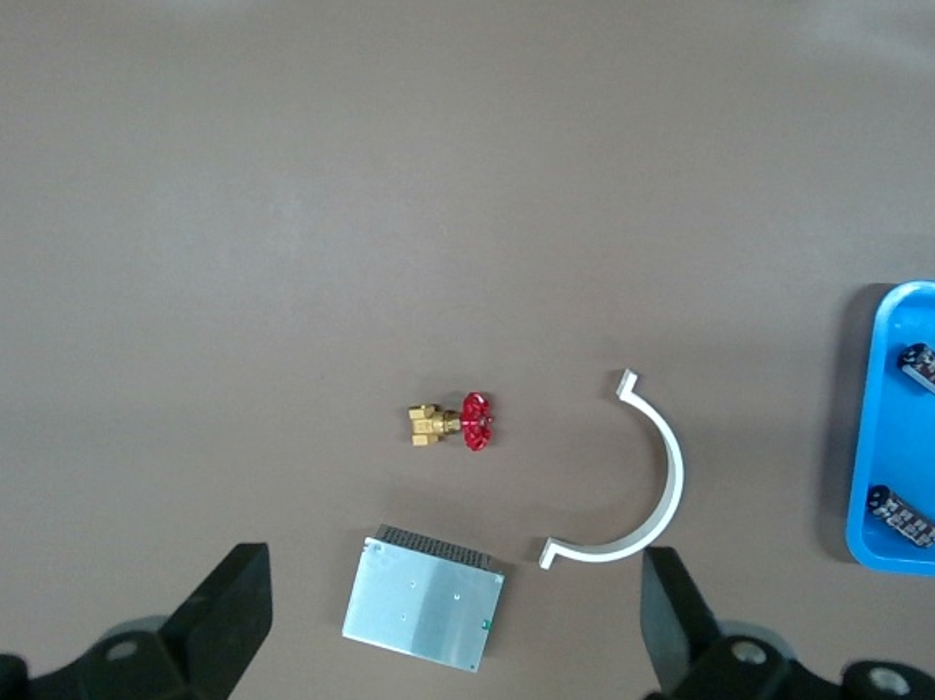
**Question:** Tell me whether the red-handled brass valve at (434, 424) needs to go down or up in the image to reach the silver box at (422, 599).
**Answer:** down

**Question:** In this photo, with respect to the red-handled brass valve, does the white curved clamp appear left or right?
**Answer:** right

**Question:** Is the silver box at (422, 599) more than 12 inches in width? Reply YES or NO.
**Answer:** NO

